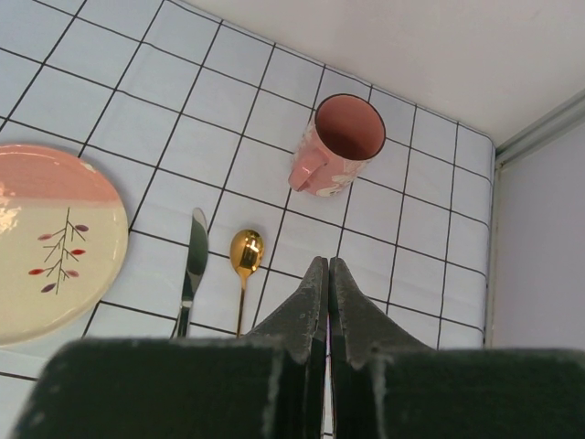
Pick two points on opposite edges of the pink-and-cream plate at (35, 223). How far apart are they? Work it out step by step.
Physical size ≈ 20.3 cm
Opposite edges: (35, 145), (35, 337)
Apparent size = 337 − 145 = 192 px
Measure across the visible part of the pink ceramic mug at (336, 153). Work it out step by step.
Physical size ≈ 13.1 cm
Opposite edges: (316, 194), (363, 100)
Apparent size = √((363 − 316)² + (194 − 100)²) = 105 px
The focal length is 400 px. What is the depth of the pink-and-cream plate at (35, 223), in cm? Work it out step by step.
Distance from the camera = focal length × physical size / apparent size = 400 × 20.3 / 192 = 42.3 cm
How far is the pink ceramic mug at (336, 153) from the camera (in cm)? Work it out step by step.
Distance from the camera = focal length × physical size / apparent size = 400 × 13.1 / 105 = 49.9 cm
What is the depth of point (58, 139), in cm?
44.7
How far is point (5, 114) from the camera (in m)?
0.44
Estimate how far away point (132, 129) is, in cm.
48.0
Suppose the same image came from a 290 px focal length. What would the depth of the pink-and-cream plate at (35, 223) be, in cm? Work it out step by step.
Distance from the camera = focal length × physical size / apparent size = 290 × 20.3 / 192 = 30.7 cm
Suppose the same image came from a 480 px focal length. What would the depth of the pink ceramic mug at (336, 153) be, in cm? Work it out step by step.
Distance from the camera = focal length × physical size / apparent size = 480 × 13.1 / 105 = 59.9 cm
